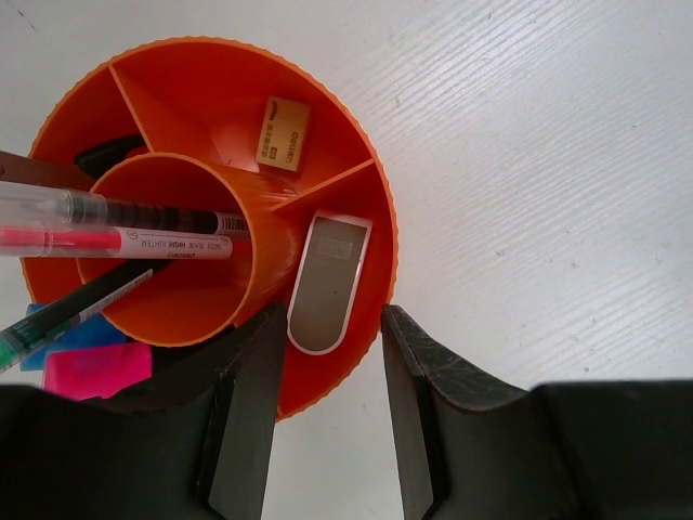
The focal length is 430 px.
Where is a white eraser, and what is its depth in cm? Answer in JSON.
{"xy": [327, 284], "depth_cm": 18.2}
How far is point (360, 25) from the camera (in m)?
0.23
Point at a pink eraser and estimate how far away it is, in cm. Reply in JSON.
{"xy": [93, 368], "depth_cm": 14.9}
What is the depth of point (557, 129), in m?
0.23
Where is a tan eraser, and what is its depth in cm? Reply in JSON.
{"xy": [285, 132], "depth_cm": 19.7}
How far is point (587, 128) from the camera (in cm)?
22.4
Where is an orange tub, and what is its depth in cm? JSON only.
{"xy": [217, 48], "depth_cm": 14.6}
